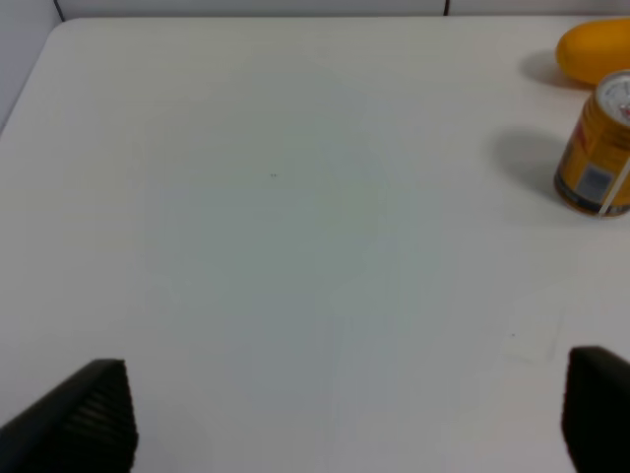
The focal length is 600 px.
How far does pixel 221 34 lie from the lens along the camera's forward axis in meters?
0.632

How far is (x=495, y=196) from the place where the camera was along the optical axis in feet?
1.553

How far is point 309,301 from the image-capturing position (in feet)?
1.352

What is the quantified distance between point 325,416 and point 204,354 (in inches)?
3.47

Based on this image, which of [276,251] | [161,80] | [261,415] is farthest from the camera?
[161,80]

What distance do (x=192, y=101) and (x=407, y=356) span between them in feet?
1.042

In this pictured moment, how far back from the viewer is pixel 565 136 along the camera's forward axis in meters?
0.518

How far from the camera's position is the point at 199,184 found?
1.600 ft

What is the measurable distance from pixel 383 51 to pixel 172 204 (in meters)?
0.276

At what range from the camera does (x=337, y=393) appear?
367 millimetres

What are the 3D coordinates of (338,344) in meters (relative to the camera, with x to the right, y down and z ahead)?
(0.016, 0.072, 0.390)

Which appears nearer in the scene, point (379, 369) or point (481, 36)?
point (379, 369)

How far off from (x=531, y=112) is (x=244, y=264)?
0.973 ft

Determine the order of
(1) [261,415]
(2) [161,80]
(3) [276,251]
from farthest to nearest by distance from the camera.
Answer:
(2) [161,80] > (3) [276,251] > (1) [261,415]

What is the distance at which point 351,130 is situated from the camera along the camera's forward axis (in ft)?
1.733

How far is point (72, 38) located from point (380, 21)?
12.77 inches

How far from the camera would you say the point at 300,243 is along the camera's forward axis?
1.461ft

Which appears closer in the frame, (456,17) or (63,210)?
(63,210)

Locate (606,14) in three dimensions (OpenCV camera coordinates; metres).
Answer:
(0.312, -0.234, 0.645)

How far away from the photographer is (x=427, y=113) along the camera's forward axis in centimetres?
54.2

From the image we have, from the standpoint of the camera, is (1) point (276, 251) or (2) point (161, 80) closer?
(1) point (276, 251)

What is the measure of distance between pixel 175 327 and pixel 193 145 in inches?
7.22

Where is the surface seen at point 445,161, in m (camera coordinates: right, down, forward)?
(0.110, -0.060, 0.501)
